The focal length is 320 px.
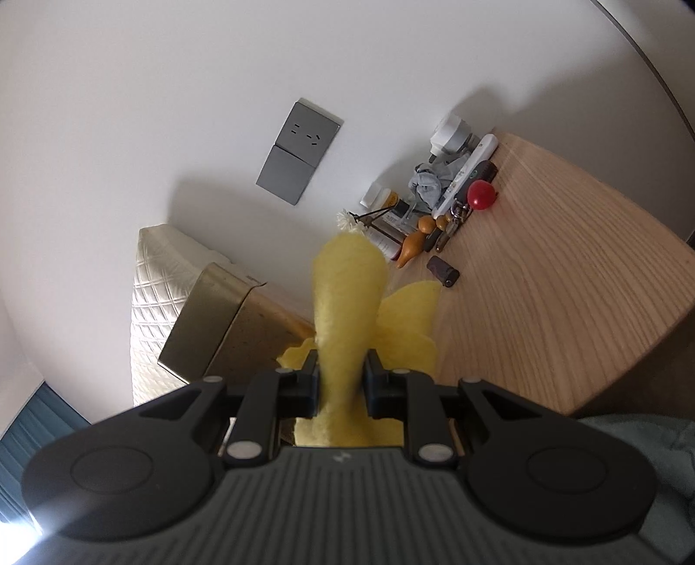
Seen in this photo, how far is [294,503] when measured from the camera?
4.2cm

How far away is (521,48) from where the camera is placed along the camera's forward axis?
32.8cm

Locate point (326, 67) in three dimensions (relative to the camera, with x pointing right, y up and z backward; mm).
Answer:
(-21, 322, -419)

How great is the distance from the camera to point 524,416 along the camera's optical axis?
66 mm

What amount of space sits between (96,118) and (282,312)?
708mm

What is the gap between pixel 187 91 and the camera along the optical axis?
18.54 inches

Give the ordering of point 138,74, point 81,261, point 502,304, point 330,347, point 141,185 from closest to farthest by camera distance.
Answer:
point 330,347 → point 502,304 → point 138,74 → point 141,185 → point 81,261

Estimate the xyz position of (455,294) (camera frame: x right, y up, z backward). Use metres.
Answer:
(0.102, -0.010, -0.283)

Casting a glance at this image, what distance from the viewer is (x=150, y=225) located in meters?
0.64

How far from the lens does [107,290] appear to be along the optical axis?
79.5 centimetres

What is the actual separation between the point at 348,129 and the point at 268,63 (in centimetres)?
17.4

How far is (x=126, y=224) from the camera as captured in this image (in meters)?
0.65

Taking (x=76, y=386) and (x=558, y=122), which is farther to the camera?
(x=76, y=386)

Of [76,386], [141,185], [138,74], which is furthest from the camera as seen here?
[76,386]

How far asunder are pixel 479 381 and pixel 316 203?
1.598 feet

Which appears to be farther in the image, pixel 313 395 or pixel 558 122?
pixel 558 122

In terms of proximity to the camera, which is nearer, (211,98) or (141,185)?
(211,98)

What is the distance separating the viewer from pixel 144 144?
0.54 m

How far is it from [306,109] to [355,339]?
0.45 metres

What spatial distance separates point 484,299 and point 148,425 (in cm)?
22.9

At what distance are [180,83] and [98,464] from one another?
0.63 metres

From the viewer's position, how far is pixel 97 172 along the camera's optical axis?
1.953 feet

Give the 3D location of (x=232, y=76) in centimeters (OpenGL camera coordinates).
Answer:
(-18.0, 34.1, -44.8)
